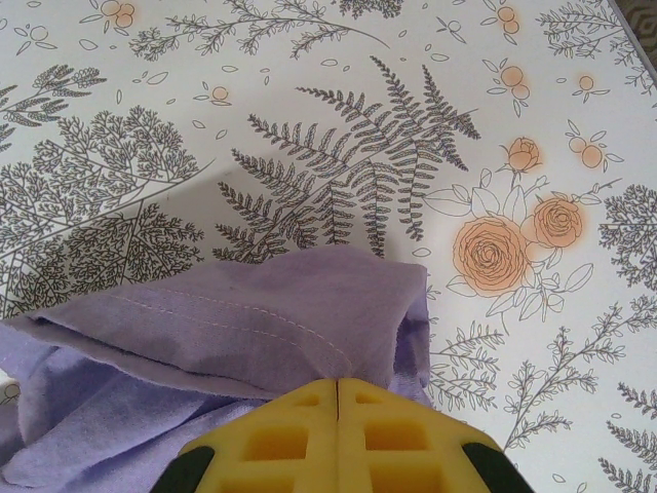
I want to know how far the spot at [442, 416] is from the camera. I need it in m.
0.072 m
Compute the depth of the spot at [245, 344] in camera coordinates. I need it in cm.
14.5 cm
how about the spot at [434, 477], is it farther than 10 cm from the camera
Nope
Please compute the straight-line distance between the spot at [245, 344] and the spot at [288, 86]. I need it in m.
0.132 m
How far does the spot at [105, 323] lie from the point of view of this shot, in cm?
14.9 cm
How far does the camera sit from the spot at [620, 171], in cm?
21.5 cm
